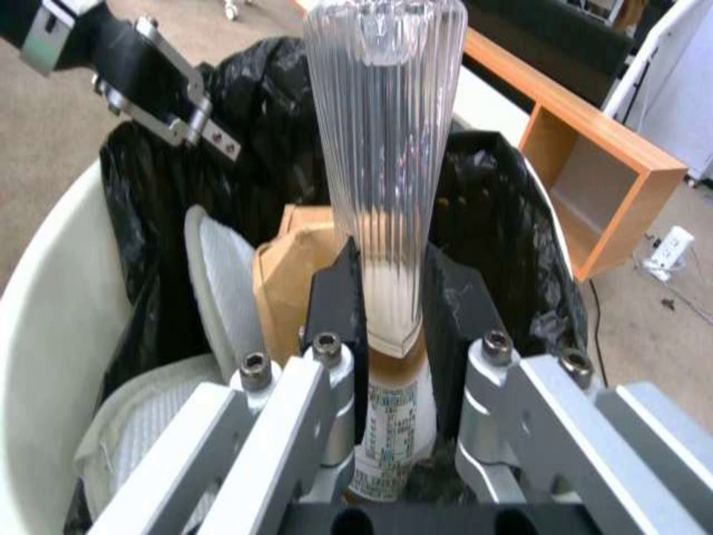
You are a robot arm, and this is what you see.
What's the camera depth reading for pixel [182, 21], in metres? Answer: around 1.643 meters
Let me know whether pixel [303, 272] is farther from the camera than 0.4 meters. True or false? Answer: false
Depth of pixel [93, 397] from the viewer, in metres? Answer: around 0.202 meters
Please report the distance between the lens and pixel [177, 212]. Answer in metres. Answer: around 0.238 meters
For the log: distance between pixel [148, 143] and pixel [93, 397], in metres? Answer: around 0.115 meters
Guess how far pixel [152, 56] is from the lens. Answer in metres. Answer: around 0.184 meters
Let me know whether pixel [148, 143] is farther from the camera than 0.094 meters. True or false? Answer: true
